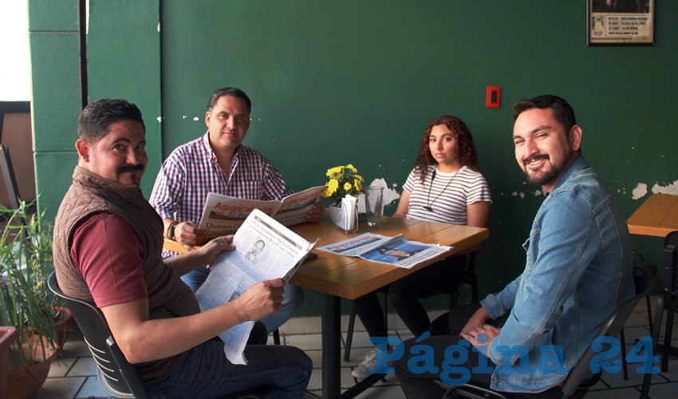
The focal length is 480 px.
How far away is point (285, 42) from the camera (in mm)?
2873

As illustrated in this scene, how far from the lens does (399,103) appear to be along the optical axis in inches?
120

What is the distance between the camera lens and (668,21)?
10.6ft

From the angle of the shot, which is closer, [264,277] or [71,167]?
[264,277]

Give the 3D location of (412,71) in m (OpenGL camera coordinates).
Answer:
(0.46, 0.80, -3.03)

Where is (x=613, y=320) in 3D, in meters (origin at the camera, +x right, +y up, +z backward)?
(0.65, -0.29, -1.14)

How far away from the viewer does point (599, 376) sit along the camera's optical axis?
4.48 ft

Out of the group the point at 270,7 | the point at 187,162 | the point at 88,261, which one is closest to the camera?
the point at 88,261

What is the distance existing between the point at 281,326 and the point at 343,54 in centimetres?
173

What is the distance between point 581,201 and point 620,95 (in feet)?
8.22

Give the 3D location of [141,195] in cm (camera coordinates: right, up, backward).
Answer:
(-55, 1, -134)

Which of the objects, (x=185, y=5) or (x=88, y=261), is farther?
(x=185, y=5)

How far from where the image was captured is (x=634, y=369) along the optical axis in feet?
8.20

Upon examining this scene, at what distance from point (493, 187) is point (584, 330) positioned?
2006 millimetres

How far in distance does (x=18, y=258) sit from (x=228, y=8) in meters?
1.71

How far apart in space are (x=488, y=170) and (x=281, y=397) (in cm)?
224

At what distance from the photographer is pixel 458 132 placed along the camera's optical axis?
9.02 ft

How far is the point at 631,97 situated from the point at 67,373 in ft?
12.4

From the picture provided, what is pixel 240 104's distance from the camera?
246 centimetres

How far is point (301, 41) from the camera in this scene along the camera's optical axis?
289cm

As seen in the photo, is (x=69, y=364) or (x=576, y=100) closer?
(x=69, y=364)

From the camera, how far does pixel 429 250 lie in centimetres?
176

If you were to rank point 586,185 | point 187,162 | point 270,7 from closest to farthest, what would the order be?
point 586,185 → point 187,162 → point 270,7
